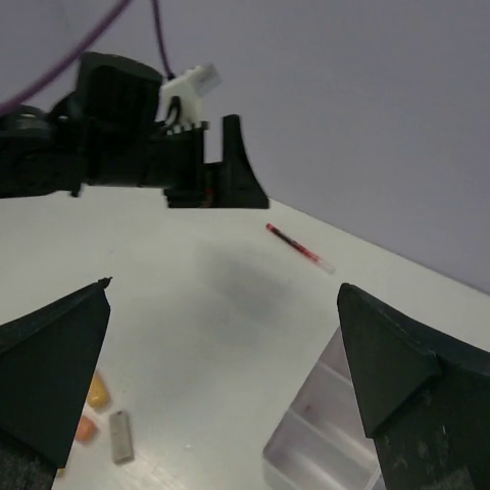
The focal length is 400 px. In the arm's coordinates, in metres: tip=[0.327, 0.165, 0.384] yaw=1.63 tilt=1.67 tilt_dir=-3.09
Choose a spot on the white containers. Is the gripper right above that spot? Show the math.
White containers: at (315, 444)
Spot straight below the gripper: below the picture
Gap right in the picture ≈ 0.072 m
Gap up in the picture ≈ 0.050 m
Picture right, in the arm's axes = (cos(yaw), sin(yaw)) = (cos(1.63), sin(1.63)) = (-0.059, 0.998)
Picture up, in the arm's axes = (-sin(yaw), cos(yaw)) = (-0.998, -0.059)
Move = gap right × picture right + gap up × picture up = 0.072 × (-0.059, 0.998) + 0.050 × (-0.998, -0.059) = (-0.054, 0.069) m
Goal = tip + move = (0.327, 0.165) + (-0.054, 0.069) = (0.273, 0.234) m
Distance to move = √((-0.054)² + 0.069²) = 0.088 m
Lined up (within 0.02 m)? 0.088 ≥ 0.02, so no
